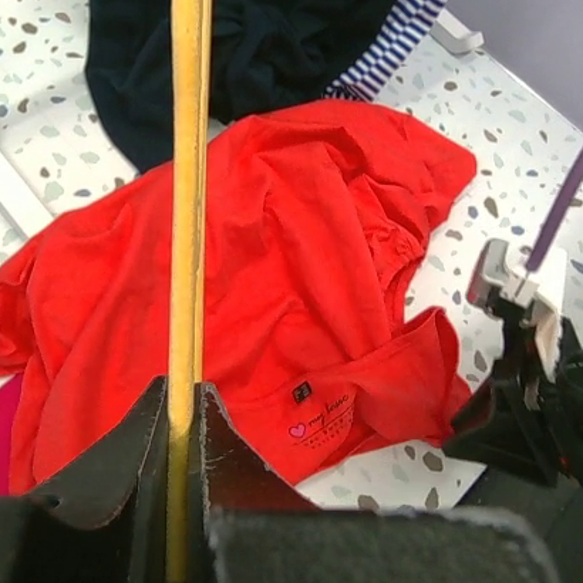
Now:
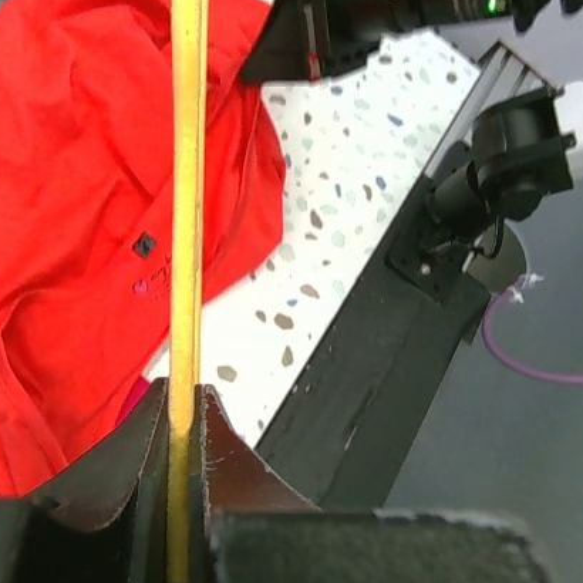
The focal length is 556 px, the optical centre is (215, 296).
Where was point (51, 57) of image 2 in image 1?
[250, 184]
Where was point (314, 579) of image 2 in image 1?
on the gripper
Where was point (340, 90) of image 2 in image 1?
[521, 230]
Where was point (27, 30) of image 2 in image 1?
[233, 159]
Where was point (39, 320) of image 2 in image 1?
hidden
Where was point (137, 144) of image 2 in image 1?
[314, 268]
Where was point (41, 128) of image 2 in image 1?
[232, 246]
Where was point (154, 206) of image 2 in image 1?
[321, 329]
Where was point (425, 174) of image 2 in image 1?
out of view
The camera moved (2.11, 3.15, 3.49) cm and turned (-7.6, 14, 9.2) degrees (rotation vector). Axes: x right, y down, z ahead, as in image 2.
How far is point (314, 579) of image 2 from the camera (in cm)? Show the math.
Same point in image 1: it moves with the camera, so can't triangulate
Depth ≈ 3.0 cm
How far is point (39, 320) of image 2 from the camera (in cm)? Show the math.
Same point in image 1: hidden, so can't triangulate
Depth ≈ 38.6 cm
